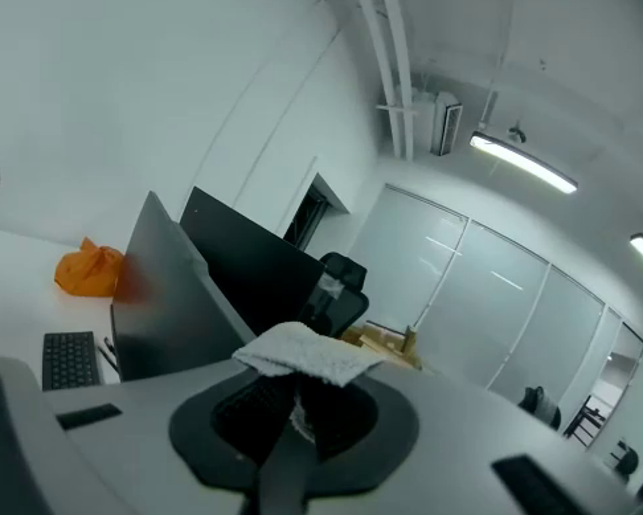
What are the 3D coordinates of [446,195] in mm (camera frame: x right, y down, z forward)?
(1630, -785, 2360)

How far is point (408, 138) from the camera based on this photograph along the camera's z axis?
2122mm

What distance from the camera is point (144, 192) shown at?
70.1 centimetres

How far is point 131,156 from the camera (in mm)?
579

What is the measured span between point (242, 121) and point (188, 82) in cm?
36.4

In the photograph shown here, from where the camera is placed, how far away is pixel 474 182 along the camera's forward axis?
223.7 centimetres

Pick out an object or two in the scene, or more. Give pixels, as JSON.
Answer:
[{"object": "cloth", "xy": [306, 351]}]

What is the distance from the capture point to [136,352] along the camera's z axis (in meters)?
0.199

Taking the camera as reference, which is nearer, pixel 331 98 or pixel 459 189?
pixel 331 98

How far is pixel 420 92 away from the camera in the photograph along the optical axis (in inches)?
68.71

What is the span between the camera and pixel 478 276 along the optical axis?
2125mm

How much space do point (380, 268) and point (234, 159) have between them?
6.973 ft

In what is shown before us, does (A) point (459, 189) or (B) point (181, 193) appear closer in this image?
(B) point (181, 193)

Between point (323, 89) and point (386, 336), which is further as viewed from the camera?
point (386, 336)

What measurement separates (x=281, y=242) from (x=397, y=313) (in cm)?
233.3

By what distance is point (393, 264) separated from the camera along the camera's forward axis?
8.298 ft

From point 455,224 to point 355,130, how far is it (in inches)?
65.10

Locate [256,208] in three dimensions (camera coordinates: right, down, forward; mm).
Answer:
(-462, -349, 1350)
